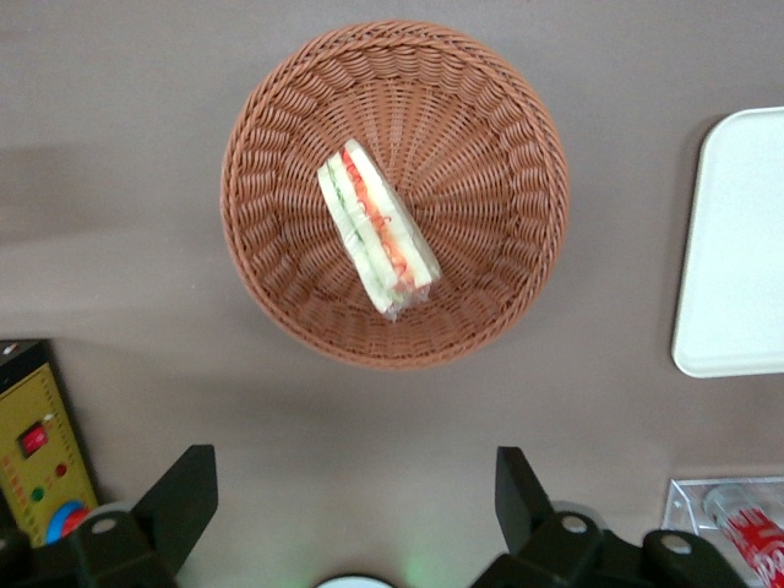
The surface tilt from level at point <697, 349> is 1°.
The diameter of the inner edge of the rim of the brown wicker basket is 11 inches.
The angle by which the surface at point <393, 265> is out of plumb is 49°.
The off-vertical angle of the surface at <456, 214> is 87°.
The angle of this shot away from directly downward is 21°.
